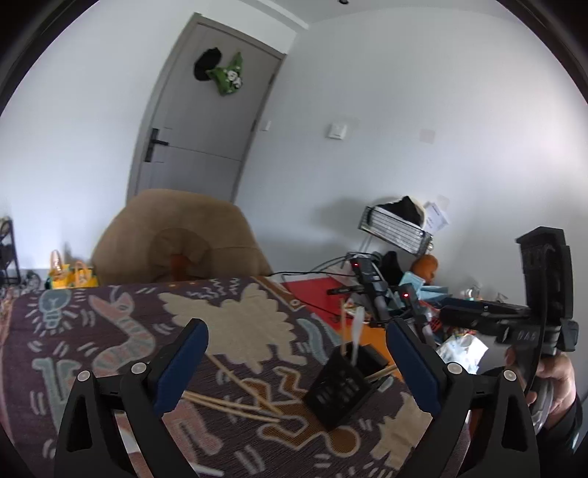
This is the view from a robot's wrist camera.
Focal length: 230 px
Input: closer one? the spot at (337, 145) / the bench seen at (110, 331)
Output: bench seen at (110, 331)
Input: Tell me how far it is between the black utensil holder seen at (340, 386) and the tan chair seen at (180, 239). (Unit: cm) Number only.
Output: 59.7
Input: the tan chair seen at (180, 239) vs the grey door seen at (206, 121), which is further away
Output: grey door
Input: Which is more close to camera, the black utensil holder seen at (340, 386) or the spot at (306, 142)?
Output: black utensil holder seen at (340, 386)
Input: Of the spot at (371, 155) and the white spork seen at (357, 327), which is a longer way from the camera?
Output: spot at (371, 155)
Input: Between the spot at (359, 128) and the spot at (235, 235), what's closest to the camera?
Output: spot at (235, 235)
